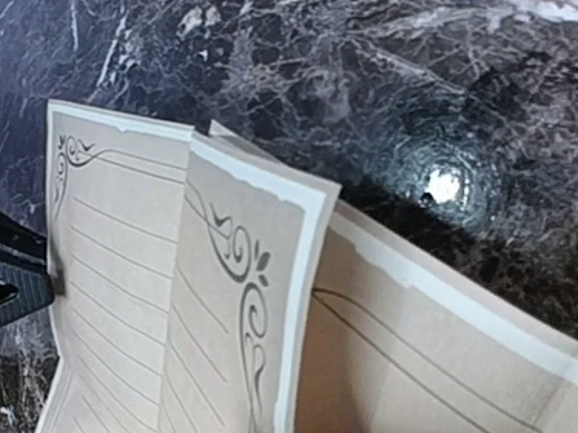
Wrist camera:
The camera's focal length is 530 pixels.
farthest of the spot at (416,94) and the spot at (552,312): The spot at (416,94)
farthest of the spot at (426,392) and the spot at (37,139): The spot at (37,139)
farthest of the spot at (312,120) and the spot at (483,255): The spot at (312,120)
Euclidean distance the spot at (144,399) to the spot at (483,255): 122 mm
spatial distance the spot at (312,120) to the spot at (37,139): 232 mm
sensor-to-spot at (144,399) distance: 170 mm
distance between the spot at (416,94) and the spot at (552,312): 62 mm
